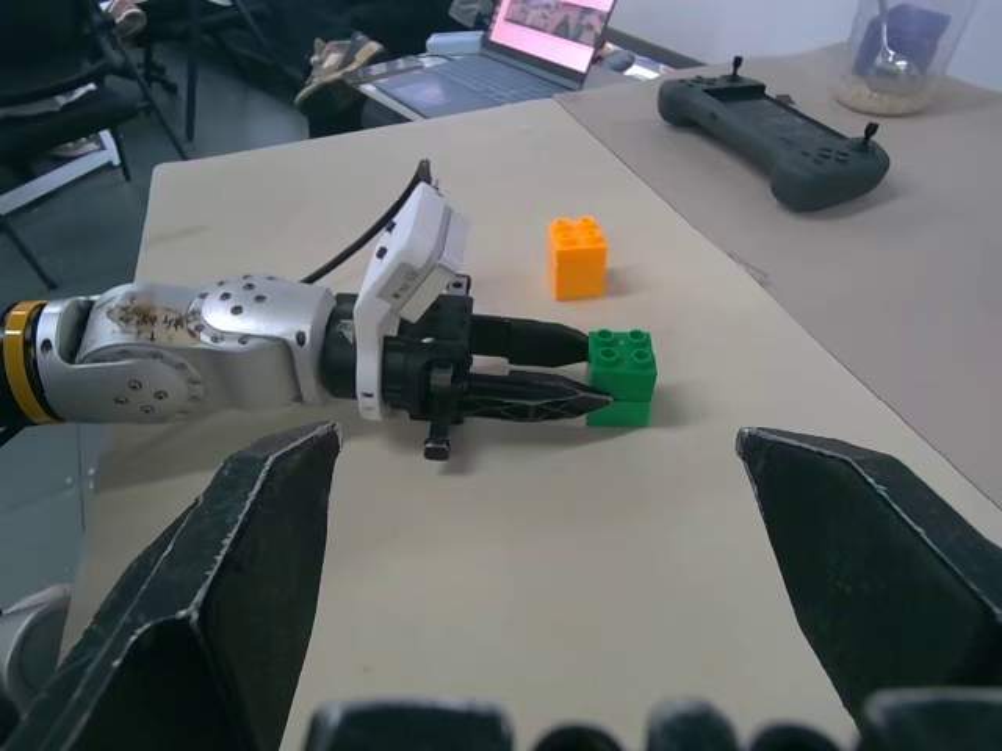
Looking at the orange-yellow cube at column 578, row 255 and the green cube at column 625, row 374, what sits nearer the lens is the green cube.
From the image, the width of the orange-yellow cube at column 578, row 255 is estimated at 0.033 m.
In real life, the orange-yellow cube at column 578, row 255 is about 0.050 m long.
